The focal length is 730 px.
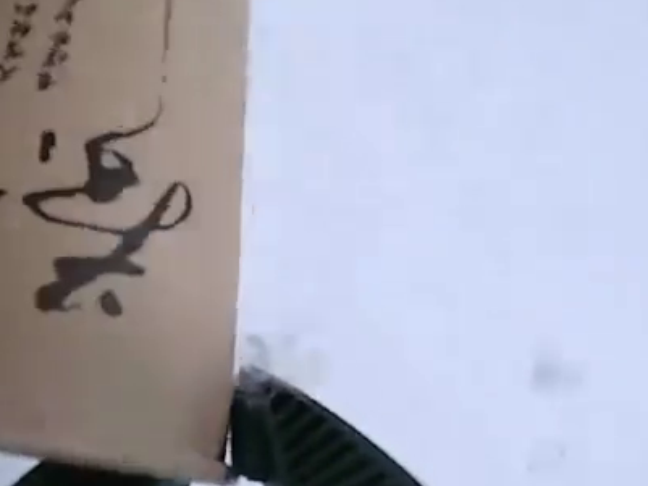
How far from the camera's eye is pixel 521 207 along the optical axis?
25.2 centimetres

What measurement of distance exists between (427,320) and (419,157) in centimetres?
5.1

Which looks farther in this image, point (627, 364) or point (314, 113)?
point (627, 364)

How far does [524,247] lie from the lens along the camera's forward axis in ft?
0.832

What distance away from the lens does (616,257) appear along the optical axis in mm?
281

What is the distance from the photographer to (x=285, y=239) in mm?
200

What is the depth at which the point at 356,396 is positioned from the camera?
0.217 meters

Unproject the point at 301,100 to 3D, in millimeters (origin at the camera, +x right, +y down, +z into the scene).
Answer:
(-6, -39, 202)

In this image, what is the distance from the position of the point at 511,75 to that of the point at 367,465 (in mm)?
172

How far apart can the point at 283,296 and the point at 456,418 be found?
0.080 metres

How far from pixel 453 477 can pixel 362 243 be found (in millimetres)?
86

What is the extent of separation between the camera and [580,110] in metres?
0.265

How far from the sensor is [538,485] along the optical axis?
26.2 cm

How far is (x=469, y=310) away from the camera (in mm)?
241

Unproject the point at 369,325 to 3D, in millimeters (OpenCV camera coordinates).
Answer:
(14, 25, 218)

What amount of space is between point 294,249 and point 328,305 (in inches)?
0.80

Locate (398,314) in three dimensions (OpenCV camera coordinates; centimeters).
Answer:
(2.3, 2.2, 22.5)

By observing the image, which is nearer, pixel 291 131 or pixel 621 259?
pixel 291 131

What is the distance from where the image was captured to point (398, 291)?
0.224 metres

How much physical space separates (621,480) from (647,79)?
5.99 inches
